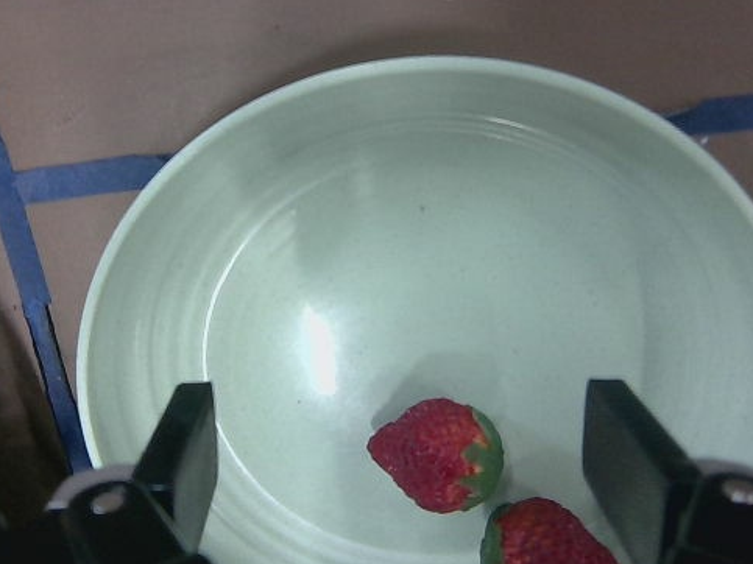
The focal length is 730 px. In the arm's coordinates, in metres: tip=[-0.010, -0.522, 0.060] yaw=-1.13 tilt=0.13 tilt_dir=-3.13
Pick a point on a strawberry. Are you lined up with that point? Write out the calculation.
Strawberry: pixel (440, 451)
Spot straight below the gripper: (401, 301)
Error right in the image ≈ 0.010 m
Error up in the image ≈ -0.035 m
Image right, in the arm's axes = (cos(yaw), sin(yaw)) = (cos(-1.13), sin(-1.13)) = (0.427, -0.904)
Image up, in the arm's axes = (-sin(yaw), cos(yaw)) = (0.904, 0.427)
Move = error right × image right + error up × image up = 0.010 × (0.427, -0.904) + (-0.035) × (0.904, 0.427) = (-0.027, -0.024) m
Goal = tip + move = (-0.010, -0.522) + (-0.027, -0.024) = (-0.037, -0.546) m
Length of the move = √((-0.027)² + (-0.024)²) = 0.036 m
Lined up (within 0.02 m)? 0.036 ≥ 0.02, so no
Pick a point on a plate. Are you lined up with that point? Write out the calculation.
Plate: pixel (485, 232)
Spot straight below the gripper: (401, 301)
Error right in the image ≈ 0.023 m
Error up in the image ≈ 0.021 m
Image right, in the arm's axes = (cos(yaw), sin(yaw)) = (cos(-1.13), sin(-1.13)) = (0.427, -0.904)
Image up, in the arm's axes = (-sin(yaw), cos(yaw)) = (0.904, 0.427)
Move = error right × image right + error up × image up = 0.023 × (0.427, -0.904) + 0.021 × (0.904, 0.427) = (0.029, -0.012) m
Goal = tip + move = (-0.010, -0.522) + (0.029, -0.012) = (0.019, -0.534) m
Length of the move = √(0.029² + (-0.012)²) = 0.031 m
Lined up (within 0.02 m)? 0.031 ≥ 0.02, so no
